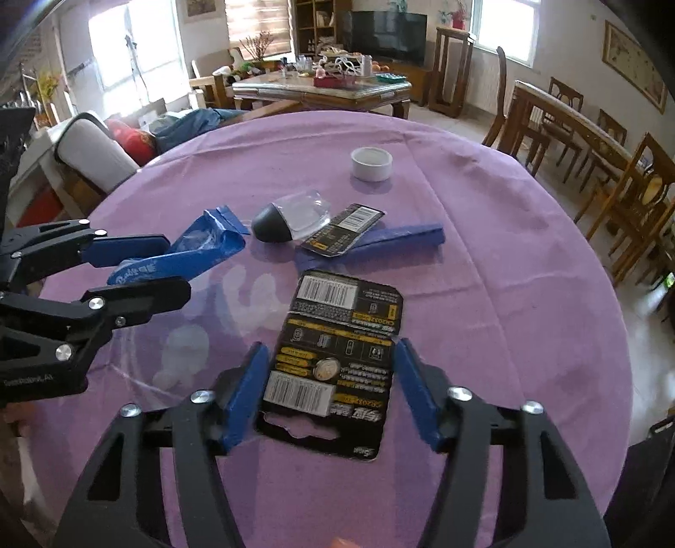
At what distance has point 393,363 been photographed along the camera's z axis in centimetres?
11.6

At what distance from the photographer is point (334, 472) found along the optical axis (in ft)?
0.309

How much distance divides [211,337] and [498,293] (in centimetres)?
18.1

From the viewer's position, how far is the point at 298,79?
5.270 ft

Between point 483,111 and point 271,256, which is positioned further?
point 483,111

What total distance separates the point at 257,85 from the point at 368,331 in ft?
7.616

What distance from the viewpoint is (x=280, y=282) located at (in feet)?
0.513

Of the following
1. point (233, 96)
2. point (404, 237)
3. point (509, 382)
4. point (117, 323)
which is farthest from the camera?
point (233, 96)

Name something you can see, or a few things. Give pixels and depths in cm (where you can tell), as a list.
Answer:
- small white bowl [371, 162]
- purple cloth [506, 295]: 14.5 cm
- blue wrapper strip [396, 242]: 16.1 cm
- smaller black card [344, 227]: 16.8 cm
- black battery card [333, 358]: 11.9 cm

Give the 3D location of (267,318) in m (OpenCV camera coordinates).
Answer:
(-0.037, 0.020, 0.142)

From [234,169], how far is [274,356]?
207mm

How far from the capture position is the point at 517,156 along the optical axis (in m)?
1.768

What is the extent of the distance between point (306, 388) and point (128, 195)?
294mm

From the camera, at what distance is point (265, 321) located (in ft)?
0.463

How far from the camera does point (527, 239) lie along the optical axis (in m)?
0.173

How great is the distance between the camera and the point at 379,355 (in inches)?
4.75

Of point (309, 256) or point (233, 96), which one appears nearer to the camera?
point (309, 256)

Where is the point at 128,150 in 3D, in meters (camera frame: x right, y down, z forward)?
(-0.745, -0.484, 0.635)
